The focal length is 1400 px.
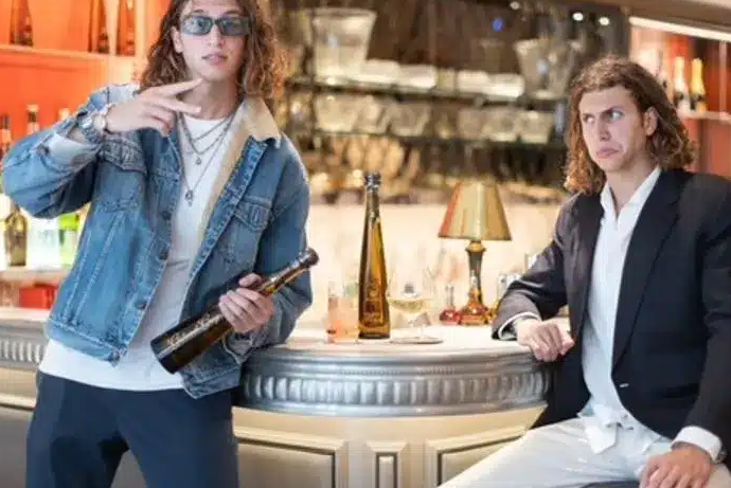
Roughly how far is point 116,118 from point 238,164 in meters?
0.28

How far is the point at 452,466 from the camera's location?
9.74ft

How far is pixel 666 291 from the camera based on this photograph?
245cm

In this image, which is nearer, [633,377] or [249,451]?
[633,377]

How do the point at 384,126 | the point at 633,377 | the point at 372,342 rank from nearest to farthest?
the point at 633,377 < the point at 372,342 < the point at 384,126

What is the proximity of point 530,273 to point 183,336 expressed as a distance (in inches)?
30.7

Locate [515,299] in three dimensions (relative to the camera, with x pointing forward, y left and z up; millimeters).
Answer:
(2843, -306, -112)

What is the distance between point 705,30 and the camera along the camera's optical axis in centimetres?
723

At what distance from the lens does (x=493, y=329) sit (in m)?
2.86

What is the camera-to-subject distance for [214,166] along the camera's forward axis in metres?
2.58

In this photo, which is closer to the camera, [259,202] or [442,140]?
[259,202]

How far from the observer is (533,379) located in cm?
286

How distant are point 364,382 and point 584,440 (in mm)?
461

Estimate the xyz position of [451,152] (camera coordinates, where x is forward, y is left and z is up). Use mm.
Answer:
(5943, -367, 387)

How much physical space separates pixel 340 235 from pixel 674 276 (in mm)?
3158

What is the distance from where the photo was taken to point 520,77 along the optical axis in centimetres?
624

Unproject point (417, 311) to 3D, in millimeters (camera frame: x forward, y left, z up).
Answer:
(3119, -117, -151)

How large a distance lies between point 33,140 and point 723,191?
4.05 feet

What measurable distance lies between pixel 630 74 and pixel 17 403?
5.80 feet

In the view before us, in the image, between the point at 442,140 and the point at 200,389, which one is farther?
the point at 442,140

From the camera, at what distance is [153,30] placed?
4.97m

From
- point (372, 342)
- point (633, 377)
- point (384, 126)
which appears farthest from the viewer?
point (384, 126)

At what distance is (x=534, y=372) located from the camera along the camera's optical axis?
9.37 feet
